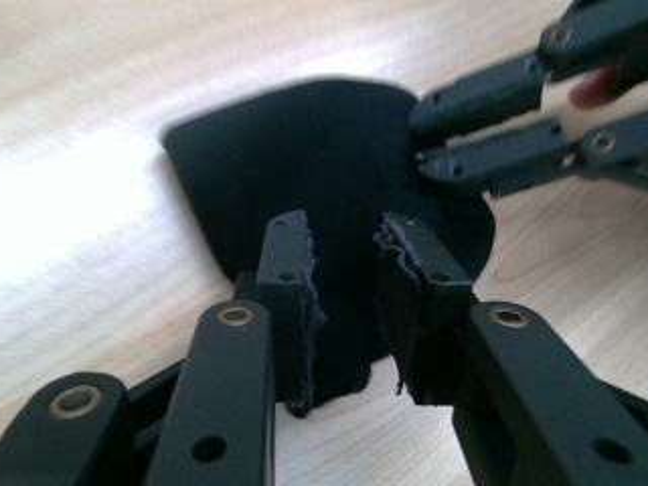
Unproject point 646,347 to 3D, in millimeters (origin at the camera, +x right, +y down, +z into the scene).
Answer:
(139, 45, 196)

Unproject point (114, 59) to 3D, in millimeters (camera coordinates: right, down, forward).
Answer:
(-62, -55, 127)

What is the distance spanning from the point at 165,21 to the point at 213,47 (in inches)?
0.65

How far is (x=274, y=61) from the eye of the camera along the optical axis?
14.8 centimetres

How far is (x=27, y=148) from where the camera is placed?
0.371 ft

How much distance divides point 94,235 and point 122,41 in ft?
0.198

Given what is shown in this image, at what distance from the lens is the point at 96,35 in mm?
126

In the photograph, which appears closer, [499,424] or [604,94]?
[499,424]

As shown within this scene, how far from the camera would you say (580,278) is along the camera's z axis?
0.187m

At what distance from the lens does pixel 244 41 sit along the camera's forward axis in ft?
0.476

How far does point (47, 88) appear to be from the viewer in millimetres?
118

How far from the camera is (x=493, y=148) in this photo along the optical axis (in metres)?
0.129

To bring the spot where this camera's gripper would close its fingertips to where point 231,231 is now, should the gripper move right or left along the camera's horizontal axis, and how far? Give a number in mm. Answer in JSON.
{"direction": "left", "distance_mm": 28}

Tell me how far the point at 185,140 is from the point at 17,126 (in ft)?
0.152

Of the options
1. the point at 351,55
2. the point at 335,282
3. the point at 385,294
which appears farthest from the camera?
the point at 351,55

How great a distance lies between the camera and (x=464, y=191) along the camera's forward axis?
0.133 meters

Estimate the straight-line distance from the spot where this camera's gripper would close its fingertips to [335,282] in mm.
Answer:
11

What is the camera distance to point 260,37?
148mm

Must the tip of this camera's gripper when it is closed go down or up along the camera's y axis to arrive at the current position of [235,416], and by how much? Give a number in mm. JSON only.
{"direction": "down", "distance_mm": 19}

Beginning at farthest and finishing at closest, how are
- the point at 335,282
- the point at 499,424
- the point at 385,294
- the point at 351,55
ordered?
the point at 351,55 → the point at 335,282 → the point at 385,294 → the point at 499,424

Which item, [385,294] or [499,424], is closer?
[499,424]

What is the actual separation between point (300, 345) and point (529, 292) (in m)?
0.127

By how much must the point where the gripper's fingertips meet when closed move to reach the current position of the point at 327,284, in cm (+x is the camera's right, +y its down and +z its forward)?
(-0.3, 0.9, 0.6)

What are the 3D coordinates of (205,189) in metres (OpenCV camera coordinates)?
(-0.031, -0.014, 0.112)

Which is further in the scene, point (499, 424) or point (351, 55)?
point (351, 55)

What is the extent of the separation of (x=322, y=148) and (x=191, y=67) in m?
0.054

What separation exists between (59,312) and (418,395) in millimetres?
90
